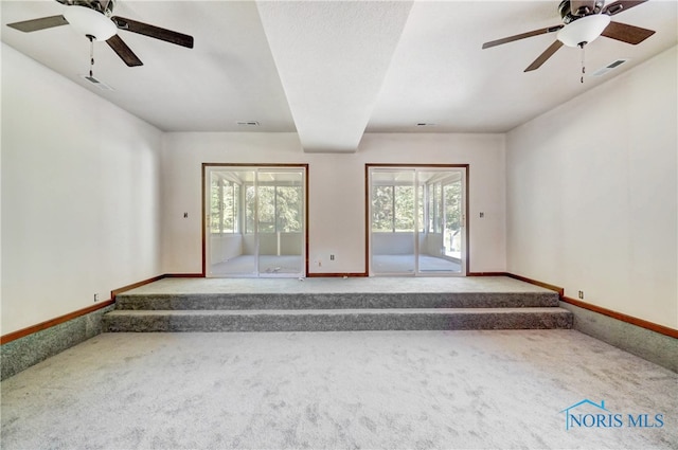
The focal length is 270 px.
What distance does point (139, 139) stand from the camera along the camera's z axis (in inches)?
173

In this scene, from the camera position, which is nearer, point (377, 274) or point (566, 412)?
point (566, 412)

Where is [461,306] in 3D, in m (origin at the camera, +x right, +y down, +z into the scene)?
(1.75, 1.17, 3.91)

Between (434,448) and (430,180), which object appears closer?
(434,448)

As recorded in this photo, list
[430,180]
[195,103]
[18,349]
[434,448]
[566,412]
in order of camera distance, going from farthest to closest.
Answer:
[430,180] → [195,103] → [18,349] → [566,412] → [434,448]

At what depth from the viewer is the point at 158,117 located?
430cm

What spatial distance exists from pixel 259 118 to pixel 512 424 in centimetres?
464

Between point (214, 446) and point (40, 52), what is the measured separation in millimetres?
3810

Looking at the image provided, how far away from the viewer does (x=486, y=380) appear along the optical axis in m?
2.46

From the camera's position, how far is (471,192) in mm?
5219

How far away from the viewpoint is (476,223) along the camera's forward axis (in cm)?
522

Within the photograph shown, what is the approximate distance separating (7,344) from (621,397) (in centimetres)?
535

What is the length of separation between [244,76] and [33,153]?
2.24 metres

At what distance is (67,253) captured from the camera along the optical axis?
3.12 m

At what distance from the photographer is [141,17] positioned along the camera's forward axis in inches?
84.5

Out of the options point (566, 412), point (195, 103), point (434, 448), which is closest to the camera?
point (434, 448)

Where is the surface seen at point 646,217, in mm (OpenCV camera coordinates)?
(3179, -77, 2814)

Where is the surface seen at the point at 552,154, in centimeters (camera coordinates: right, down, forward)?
(317, -106, 405)

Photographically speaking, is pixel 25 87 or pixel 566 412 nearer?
pixel 566 412

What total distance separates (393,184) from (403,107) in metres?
4.63

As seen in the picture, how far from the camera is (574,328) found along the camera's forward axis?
11.8 feet

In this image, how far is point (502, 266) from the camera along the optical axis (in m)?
5.23

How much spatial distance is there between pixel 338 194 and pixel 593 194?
12.0ft
